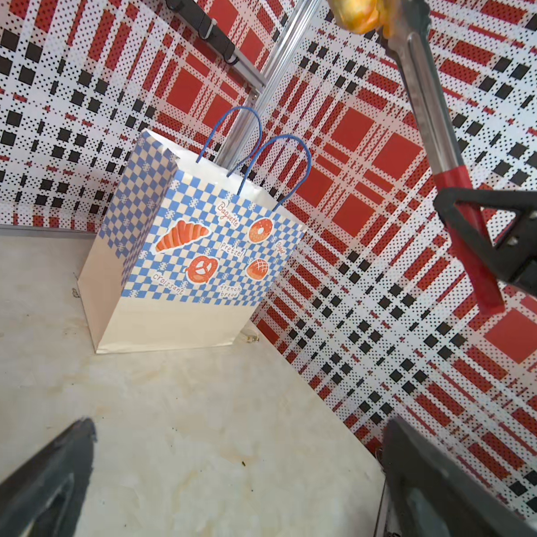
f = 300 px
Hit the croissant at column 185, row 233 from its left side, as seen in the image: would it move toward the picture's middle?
Yes

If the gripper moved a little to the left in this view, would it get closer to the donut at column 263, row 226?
No

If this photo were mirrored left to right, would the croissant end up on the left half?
No

